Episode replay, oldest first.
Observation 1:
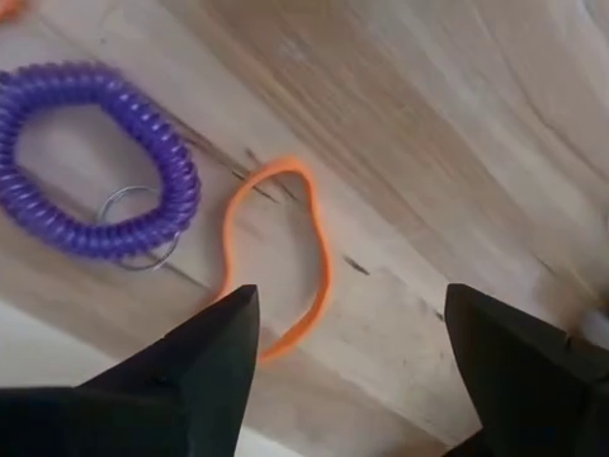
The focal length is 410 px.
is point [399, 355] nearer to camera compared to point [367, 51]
no
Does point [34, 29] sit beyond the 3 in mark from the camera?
yes
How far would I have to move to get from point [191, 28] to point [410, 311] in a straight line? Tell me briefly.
Between point [191, 28] and point [410, 311], the distance is 4.2 in.
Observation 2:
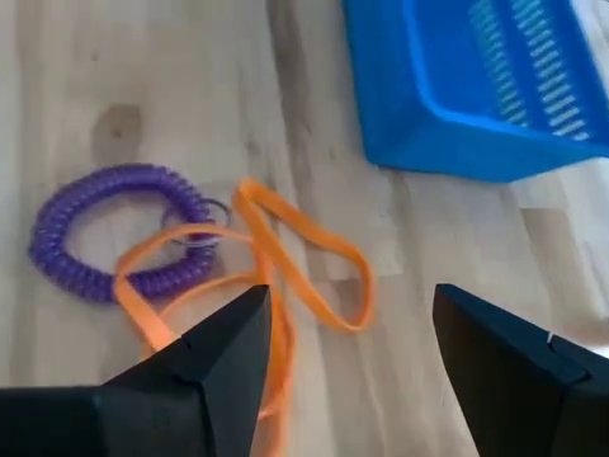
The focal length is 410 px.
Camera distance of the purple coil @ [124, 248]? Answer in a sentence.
Measured from the camera, the purple coil @ [124, 248] is 5.4 in away.
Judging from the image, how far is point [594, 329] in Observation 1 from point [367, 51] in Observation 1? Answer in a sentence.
The segment joining point [594, 329] in Observation 1 and point [367, 51] in Observation 1 has a length of 5.3 in.
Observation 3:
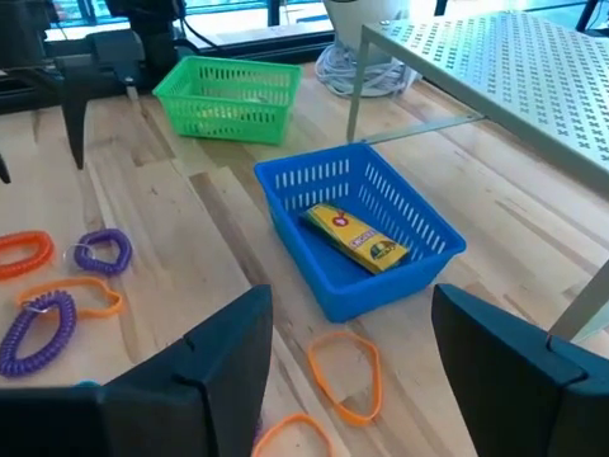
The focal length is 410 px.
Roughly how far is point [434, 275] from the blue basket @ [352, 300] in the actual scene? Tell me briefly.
Straight-line distance, point [434, 275] to the blue basket @ [352, 300]: 3.0 in.
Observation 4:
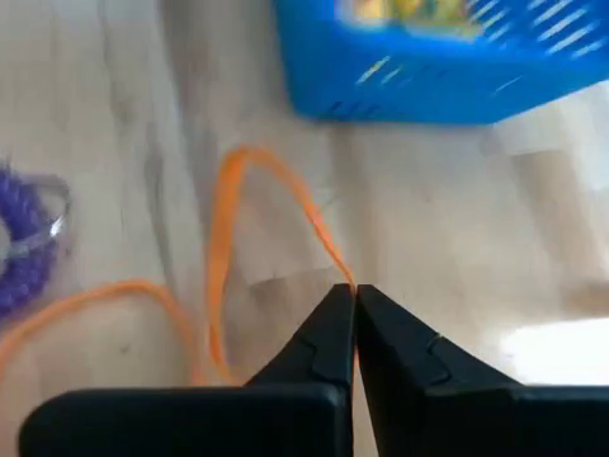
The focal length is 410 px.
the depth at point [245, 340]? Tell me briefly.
Point [245, 340] lies at roughly 4.6 in from the camera.
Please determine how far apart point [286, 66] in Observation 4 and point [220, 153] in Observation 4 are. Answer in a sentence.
Point [220, 153] in Observation 4 lies at a distance from point [286, 66] in Observation 4 of about 1.5 in.
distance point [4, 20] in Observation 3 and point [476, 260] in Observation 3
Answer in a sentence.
In the real scene, point [4, 20] in Observation 3 and point [476, 260] in Observation 3 are separated by 14.9 in, point to point.
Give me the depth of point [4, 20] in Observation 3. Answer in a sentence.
Looking through the camera, point [4, 20] in Observation 3 is about 9.7 in away.
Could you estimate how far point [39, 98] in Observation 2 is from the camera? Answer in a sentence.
From the look of it, point [39, 98] in Observation 2 is 5.7 in from the camera.
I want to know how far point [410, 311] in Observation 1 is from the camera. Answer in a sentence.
From the lens, point [410, 311] in Observation 1 is about 5.6 in away.
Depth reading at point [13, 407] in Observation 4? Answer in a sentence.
The distance from the camera to point [13, 407] in Observation 4 is 3.8 in.
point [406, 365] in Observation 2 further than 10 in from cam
no
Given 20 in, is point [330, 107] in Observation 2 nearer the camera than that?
yes
